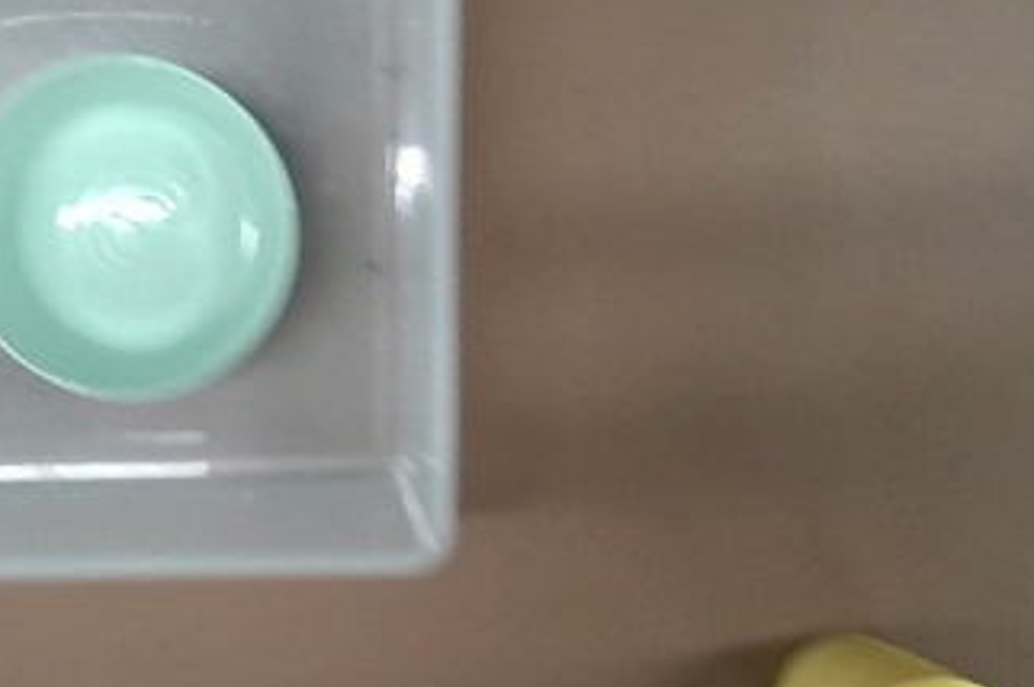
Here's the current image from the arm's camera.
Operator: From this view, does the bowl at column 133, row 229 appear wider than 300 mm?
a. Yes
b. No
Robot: b
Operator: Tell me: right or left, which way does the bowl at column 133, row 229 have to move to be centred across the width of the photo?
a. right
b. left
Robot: a
